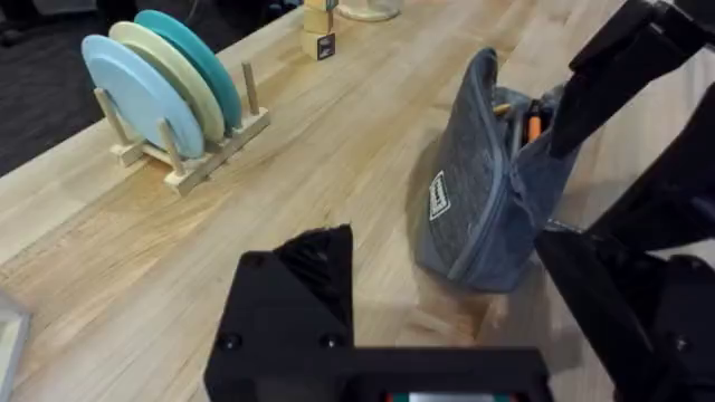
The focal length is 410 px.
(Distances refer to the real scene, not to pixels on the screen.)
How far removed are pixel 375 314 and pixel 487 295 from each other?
0.086m

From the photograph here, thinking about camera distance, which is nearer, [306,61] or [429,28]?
[306,61]

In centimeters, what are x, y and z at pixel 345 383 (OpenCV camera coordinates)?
(-0.2, 4.1, 9.3)

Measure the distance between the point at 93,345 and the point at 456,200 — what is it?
25.9 cm

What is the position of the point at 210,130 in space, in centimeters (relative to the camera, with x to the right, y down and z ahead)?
(-12.1, -6.3, 34.1)

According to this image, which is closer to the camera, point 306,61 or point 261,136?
point 261,136

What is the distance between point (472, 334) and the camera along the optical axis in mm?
281

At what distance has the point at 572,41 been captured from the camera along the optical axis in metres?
0.590

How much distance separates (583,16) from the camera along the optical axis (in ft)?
2.143

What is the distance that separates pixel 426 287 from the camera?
30.3 centimetres

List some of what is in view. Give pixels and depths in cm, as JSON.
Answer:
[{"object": "bag", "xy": [480, 201], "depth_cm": 26.4}, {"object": "orange pen", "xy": [534, 118], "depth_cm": 38.4}]

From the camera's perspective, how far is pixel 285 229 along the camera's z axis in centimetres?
33.2

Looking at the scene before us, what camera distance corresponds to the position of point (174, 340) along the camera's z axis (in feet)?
0.878

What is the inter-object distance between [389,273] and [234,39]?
7.271ft

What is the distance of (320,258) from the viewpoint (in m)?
0.144

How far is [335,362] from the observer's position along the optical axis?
0.314ft

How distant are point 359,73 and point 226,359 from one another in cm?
44.7

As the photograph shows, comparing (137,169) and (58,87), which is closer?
(137,169)
